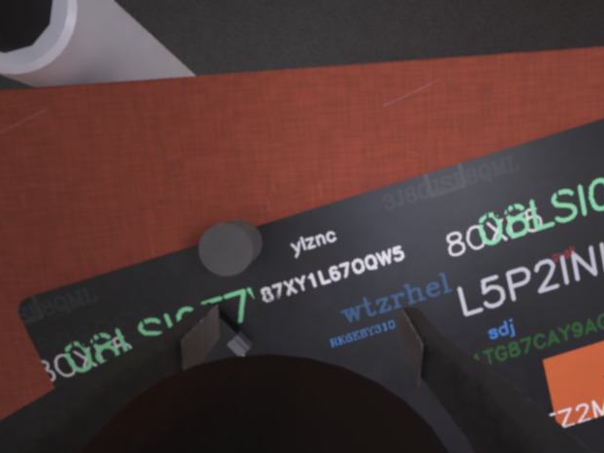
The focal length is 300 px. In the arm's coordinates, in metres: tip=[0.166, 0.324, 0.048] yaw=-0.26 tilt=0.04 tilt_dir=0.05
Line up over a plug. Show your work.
Plug: at (232, 334)
Spot straight below the gripper: (314, 270)
Offset right in the picture ≈ -0.061 m
Offset up in the picture ≈ -0.047 m
Picture right, in the arm's axes = (cos(yaw), sin(yaw)) = (cos(-0.26), sin(-0.26)) = (0.966, -0.257)
Picture up, in the arm's axes = (-sin(yaw), cos(yaw)) = (0.257, 0.966)
Move = offset right × picture right + offset up × picture up = -0.061 × (0.966, -0.257) + (-0.047) × (0.257, 0.966) = (-0.071, -0.030) m
New position = tip + move = (0.166, 0.324) + (-0.071, -0.030) = (0.095, 0.294) m
Length of the move = √((-0.071)² + (-0.030)²) = 0.077 m
Lined up already (within 0.02 m)? 0.077 ≥ 0.02, so no
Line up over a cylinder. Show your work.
Cylinder: at (230, 246)
Spot straight below the gripper: (314, 270)
Offset right in the picture ≈ -0.055 m
Offset up in the picture ≈ 0.024 m
Picture right, in the arm's axes = (cos(yaw), sin(yaw)) = (cos(-0.26), sin(-0.26)) = (0.966, -0.257)
Picture up, in the arm's axes = (-sin(yaw), cos(yaw)) = (0.257, 0.966)
Move = offset right × picture right + offset up × picture up = -0.055 × (0.966, -0.257) + 0.024 × (0.257, 0.966) = (-0.047, 0.037) m
New position = tip + move = (0.166, 0.324) + (-0.047, 0.037) = (0.119, 0.361) m
Length of the move = √((-0.047)² + 0.037²) = 0.060 m
Lined up already (within 0.02 m)? 0.060 ≥ 0.02, so no
